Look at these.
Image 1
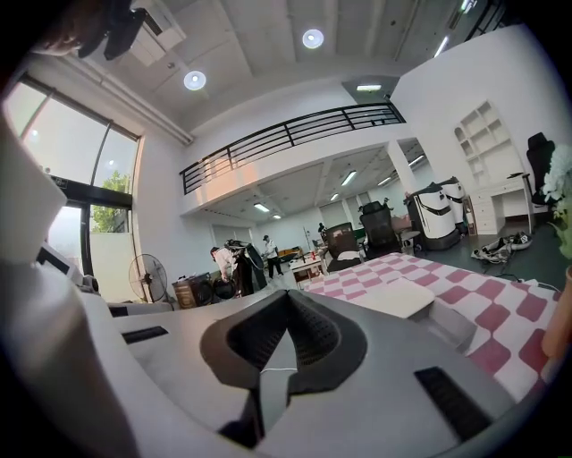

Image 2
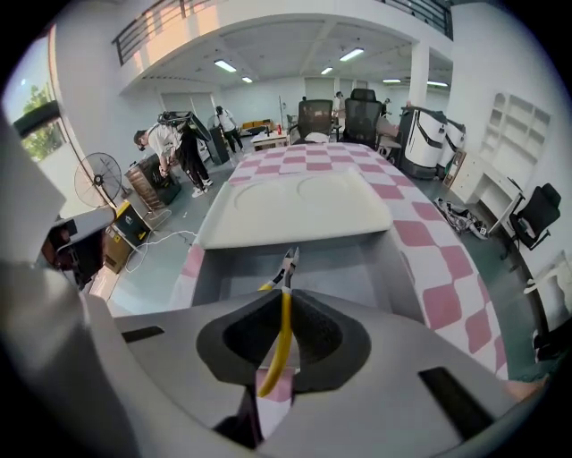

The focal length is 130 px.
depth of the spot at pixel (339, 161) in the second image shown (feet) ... 1.4
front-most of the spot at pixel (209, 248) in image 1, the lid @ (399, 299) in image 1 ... lid @ (399, 299) in image 1
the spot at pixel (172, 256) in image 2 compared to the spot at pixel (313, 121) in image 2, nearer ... spot at pixel (172, 256) in image 2
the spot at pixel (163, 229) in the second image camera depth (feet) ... 5.0
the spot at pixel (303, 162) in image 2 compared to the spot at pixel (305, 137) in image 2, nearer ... spot at pixel (303, 162) in image 2
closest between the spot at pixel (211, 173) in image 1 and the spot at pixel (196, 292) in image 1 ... spot at pixel (196, 292) in image 1
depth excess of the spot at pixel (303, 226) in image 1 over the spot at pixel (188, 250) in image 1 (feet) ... 9.8
